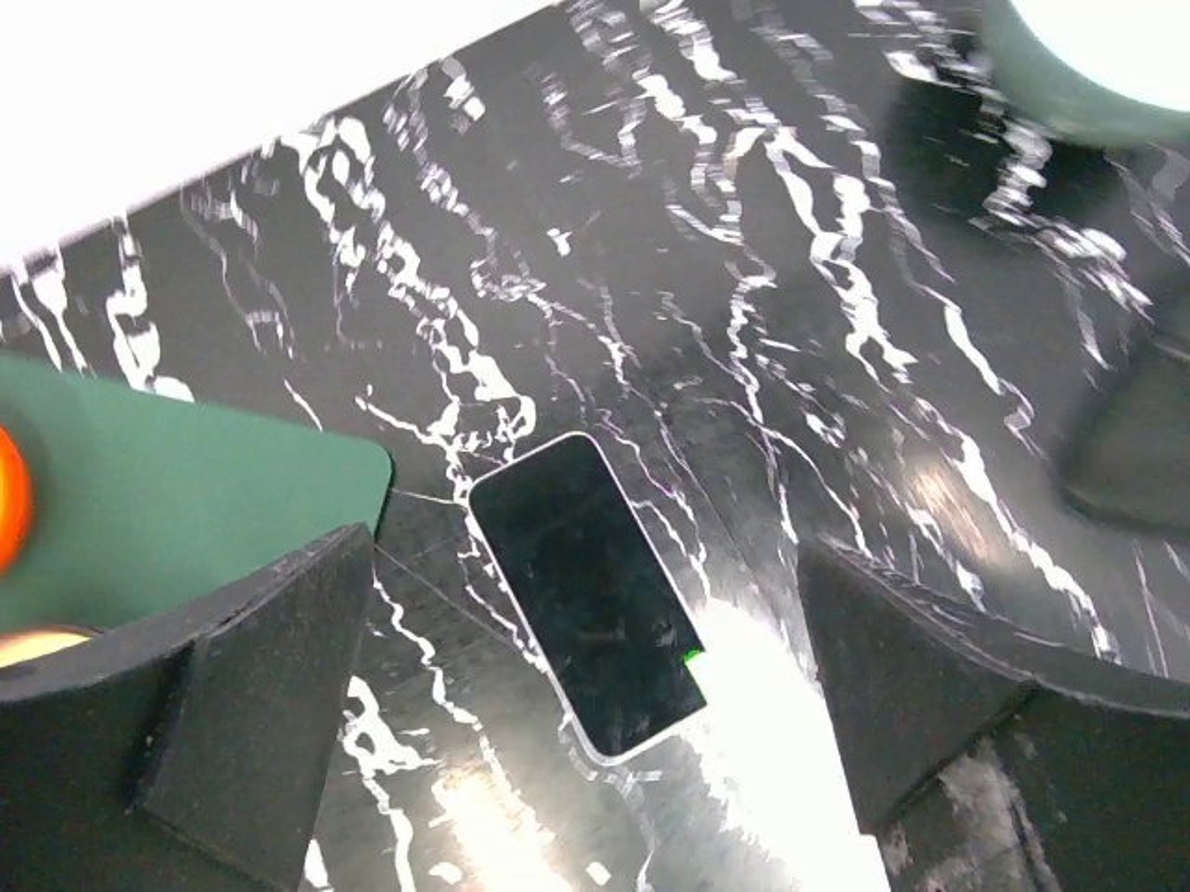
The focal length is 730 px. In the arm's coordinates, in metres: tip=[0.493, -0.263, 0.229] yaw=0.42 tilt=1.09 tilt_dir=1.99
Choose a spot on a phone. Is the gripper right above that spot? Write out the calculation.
Phone: pixel (597, 603)
Going straight down, the gripper lands at: (588, 589)
Error right in the picture: about 0.005 m
Error up in the picture: about -0.007 m
Picture right, in the arm's axes = (cos(yaw), sin(yaw)) = (cos(0.42), sin(0.42)) = (0.913, 0.408)
Picture up, in the arm's axes = (-sin(yaw), cos(yaw)) = (-0.408, 0.913)
Move = error right * picture right + error up * picture up = 0.005 * (0.913, 0.408) + (-0.007) * (-0.408, 0.913) = (0.007, -0.004) m
New position = tip + move = (0.493, -0.263) + (0.007, -0.004) = (0.500, -0.267) m
Length of the move = sqrt(0.007^2 + (-0.004)^2) = 0.008 m
Lined up (within 0.02 m)? 0.008 < 0.02, so yes
